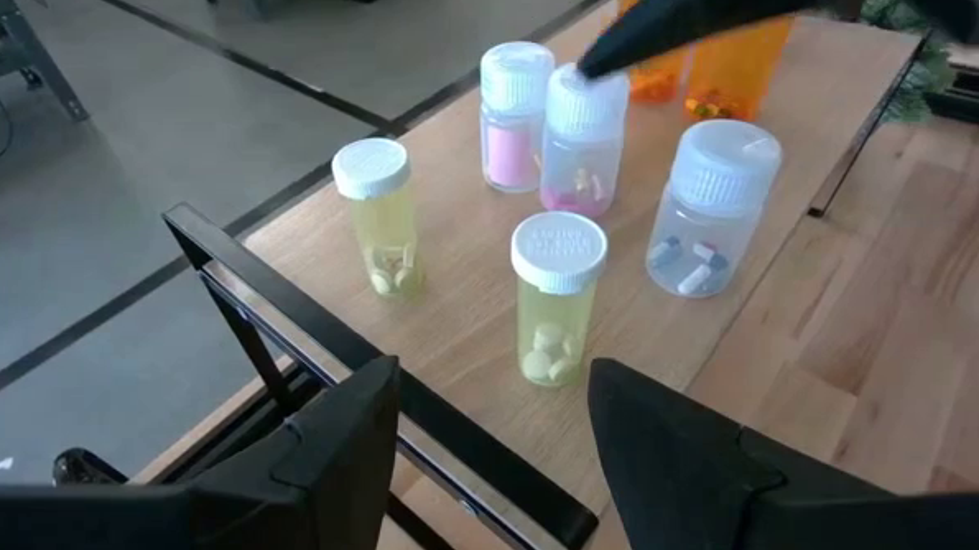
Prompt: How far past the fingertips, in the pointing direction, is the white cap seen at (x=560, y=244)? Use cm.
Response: 4.9 cm.

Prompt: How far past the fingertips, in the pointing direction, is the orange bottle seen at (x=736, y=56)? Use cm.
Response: 19.2 cm.

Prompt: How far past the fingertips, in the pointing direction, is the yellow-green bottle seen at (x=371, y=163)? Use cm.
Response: 9.2 cm.

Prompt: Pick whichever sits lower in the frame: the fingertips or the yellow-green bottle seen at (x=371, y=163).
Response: The fingertips.

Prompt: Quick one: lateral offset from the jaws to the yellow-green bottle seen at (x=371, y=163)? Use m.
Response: 0.040 m left.

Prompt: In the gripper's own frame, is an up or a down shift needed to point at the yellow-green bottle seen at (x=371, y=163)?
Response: Up.

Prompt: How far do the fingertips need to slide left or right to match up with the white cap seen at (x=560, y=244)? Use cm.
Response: 1.9 cm right.

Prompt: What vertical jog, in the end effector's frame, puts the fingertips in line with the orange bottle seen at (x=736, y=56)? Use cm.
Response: 7.5 cm up.

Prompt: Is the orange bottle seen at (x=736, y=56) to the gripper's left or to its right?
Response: Right.

